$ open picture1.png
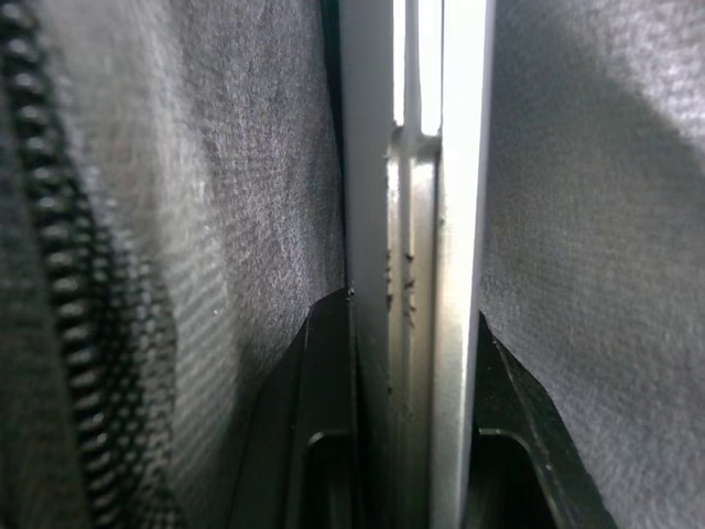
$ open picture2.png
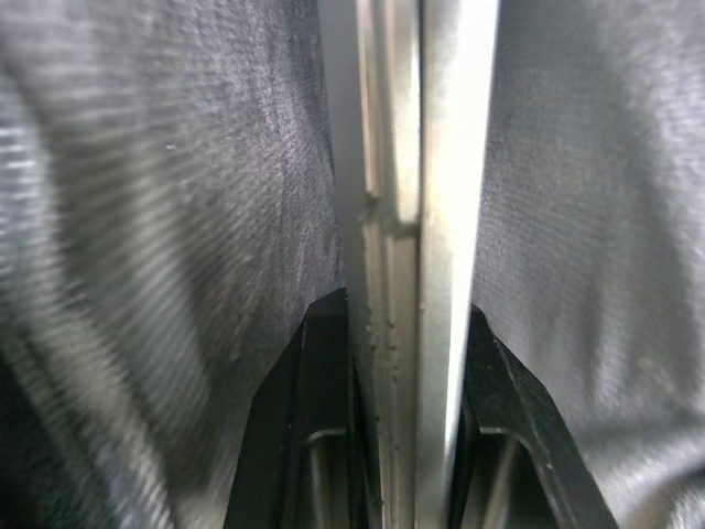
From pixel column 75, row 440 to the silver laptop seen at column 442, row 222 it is 58 mm.
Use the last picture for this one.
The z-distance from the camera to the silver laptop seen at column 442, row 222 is 54 mm.
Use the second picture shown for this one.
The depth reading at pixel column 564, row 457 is 56 mm.
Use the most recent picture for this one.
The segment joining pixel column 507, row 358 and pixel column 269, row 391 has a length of 38 mm.
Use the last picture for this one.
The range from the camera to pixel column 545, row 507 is 53 mm.
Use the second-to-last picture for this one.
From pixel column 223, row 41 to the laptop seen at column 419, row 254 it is 49 mm.
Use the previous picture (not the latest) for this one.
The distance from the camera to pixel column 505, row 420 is 61 mm.
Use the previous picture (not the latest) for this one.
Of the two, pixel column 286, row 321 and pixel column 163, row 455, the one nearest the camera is pixel column 163, row 455.
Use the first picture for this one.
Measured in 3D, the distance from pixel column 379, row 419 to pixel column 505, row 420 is 18 mm.
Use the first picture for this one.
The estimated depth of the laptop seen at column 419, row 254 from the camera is 57 mm.
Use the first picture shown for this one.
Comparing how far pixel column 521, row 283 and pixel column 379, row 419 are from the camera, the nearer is pixel column 379, row 419.
